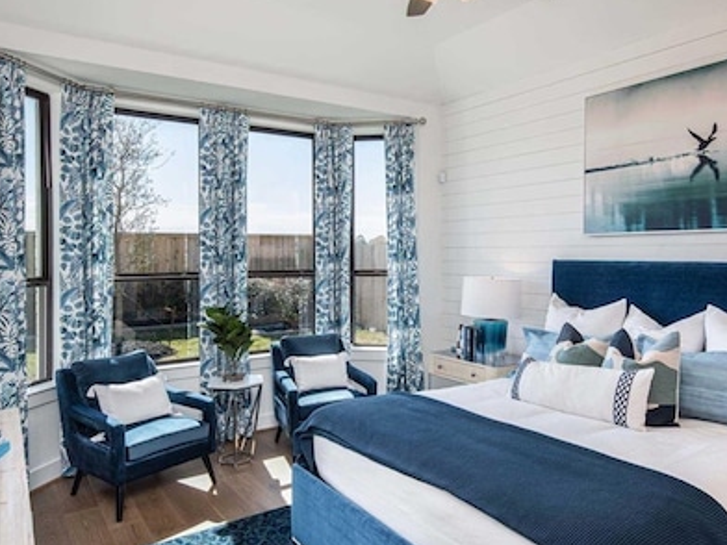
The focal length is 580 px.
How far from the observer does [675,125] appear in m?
3.55

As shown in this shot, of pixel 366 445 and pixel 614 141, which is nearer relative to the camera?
pixel 366 445

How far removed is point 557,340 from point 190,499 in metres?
2.60

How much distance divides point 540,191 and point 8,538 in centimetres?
400

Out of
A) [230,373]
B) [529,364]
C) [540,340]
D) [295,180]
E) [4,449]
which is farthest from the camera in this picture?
[295,180]

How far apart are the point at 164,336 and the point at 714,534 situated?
433cm

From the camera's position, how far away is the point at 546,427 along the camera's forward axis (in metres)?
2.64

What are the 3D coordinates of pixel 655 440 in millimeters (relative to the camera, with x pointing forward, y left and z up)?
(2384, -1277, -733)

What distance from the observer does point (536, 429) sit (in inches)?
103

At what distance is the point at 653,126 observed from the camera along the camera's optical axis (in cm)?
368

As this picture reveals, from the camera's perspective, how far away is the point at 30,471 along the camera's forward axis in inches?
159

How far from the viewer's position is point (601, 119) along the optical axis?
401 centimetres

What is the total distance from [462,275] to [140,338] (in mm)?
2864

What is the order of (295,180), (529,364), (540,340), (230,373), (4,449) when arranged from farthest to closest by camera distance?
(295,180), (230,373), (540,340), (529,364), (4,449)

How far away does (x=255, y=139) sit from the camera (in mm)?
5444

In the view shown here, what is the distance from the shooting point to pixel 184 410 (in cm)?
491

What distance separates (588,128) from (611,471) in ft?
9.43

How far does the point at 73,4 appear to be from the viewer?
3793 millimetres

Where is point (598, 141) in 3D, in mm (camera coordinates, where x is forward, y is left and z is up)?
(4044, -1691, 937)

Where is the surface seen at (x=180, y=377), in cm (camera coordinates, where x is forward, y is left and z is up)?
(495, 151, -88)

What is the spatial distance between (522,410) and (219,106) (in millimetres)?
3582

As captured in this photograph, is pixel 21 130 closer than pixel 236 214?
Yes

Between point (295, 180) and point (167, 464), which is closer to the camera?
point (167, 464)
